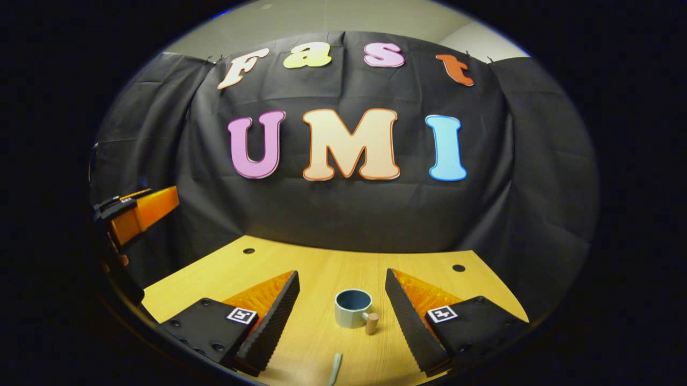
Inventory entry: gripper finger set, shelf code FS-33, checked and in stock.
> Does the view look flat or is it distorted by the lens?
Distorted, with a fisheye look
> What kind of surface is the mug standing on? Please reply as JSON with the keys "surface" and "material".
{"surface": "table", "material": "light wood"}
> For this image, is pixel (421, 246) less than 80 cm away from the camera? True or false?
True
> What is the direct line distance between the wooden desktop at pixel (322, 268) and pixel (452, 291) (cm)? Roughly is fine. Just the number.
45
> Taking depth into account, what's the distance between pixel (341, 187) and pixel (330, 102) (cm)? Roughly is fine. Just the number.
39
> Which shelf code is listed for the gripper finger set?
The shelf code listed is FS-33.
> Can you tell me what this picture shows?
A wide fisheye view shows gripper jaws on either side of a mug on a table, with colourful letters on a dark curtain behind.
